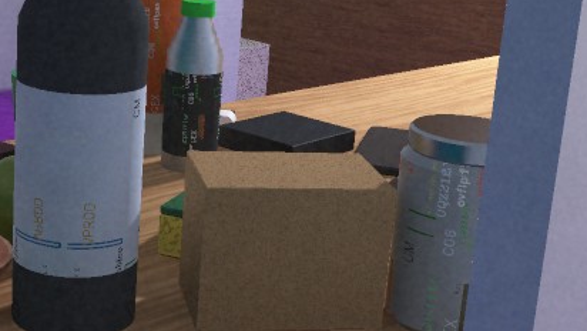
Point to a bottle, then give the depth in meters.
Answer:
(193, 86), 1.006 meters

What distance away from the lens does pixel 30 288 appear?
2.242 ft

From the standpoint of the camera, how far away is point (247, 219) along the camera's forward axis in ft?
2.283

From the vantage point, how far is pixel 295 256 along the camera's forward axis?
0.710 meters

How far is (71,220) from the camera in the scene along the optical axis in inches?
26.18

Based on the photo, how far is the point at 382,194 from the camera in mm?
712

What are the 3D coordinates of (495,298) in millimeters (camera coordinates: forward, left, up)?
(300, -52, -34)

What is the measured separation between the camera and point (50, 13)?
637 mm

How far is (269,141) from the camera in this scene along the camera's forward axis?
1.082 m

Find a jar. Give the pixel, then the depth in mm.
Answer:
(436, 224), 707 mm

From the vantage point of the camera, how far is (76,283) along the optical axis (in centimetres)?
67.6
